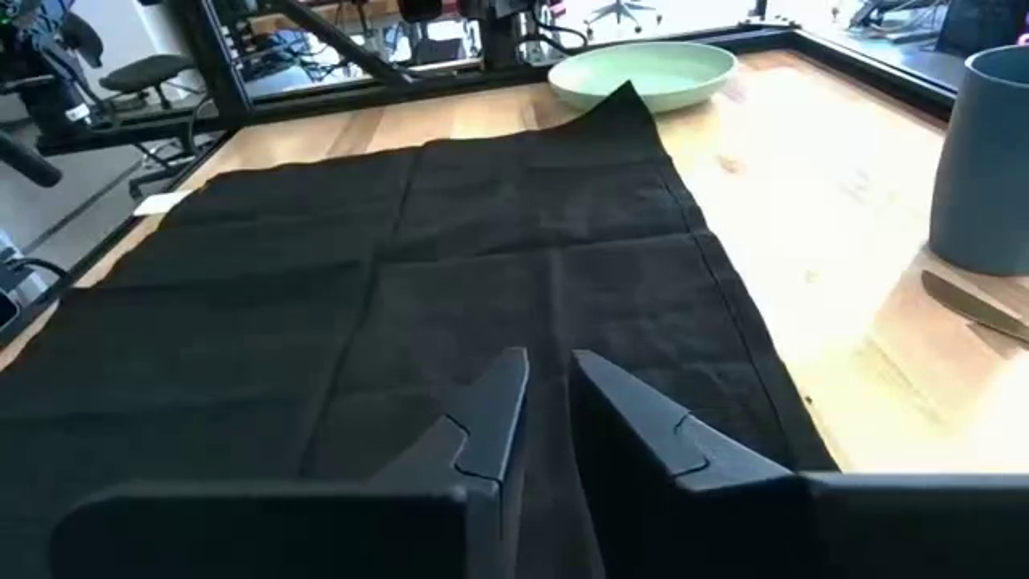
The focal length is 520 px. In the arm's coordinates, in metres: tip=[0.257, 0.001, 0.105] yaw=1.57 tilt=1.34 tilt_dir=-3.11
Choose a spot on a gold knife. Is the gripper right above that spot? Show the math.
Gold knife: at (952, 296)
Going straight down, the gripper lands: below the picture
Offset right in the picture ~ 0.209 m
Offset up in the picture ~ 0.143 m
Picture right, in the arm's axes = (cos(yaw), sin(yaw)) = (cos(1.57), sin(1.57)) = (0.001, 1.000)
Picture up, in the arm's axes = (-sin(yaw), cos(yaw)) = (-1.000, 0.001)
Move = offset right * picture right + offset up * picture up = 0.209 * (0.001, 1.000) + 0.143 * (-1.000, 0.001) = (-0.143, 0.209) m
Goal = tip + move = (0.257, 0.001) + (-0.143, 0.209) = (0.114, 0.210) m
Length of the move = sqrt((-0.143)**2 + 0.209**2) = 0.253 m
Lined up (within 0.02 m)? 0.253 >= 0.02, so no
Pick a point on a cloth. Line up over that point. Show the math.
Cloth: at (333, 283)
Going straight down, the gripper lands: below the picture
Offset right in the picture ~ -0.148 m
Offset up in the picture ~ 0.218 m
Picture right, in the arm's axes = (cos(yaw), sin(yaw)) = (cos(1.57), sin(1.57)) = (0.001, 1.000)
Picture up, in the arm's axes = (-sin(yaw), cos(yaw)) = (-1.000, 0.001)
Move = offset right * picture right + offset up * picture up = -0.148 * (0.001, 1.000) + 0.218 * (-1.000, 0.001) = (-0.218, -0.148) m
Goal = tip + move = (0.257, 0.001) + (-0.218, -0.148) = (0.039, -0.147) m
Length of the move = sqrt((-0.218)**2 + (-0.148)**2) = 0.263 m
Lined up before the move (within 0.02 m)? 0.263 >= 0.02, so no
